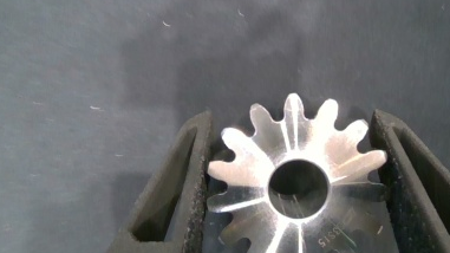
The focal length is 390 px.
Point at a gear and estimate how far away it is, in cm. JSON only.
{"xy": [323, 186], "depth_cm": 10.8}
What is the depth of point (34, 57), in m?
0.130
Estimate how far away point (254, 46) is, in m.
0.135
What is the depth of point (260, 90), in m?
0.138
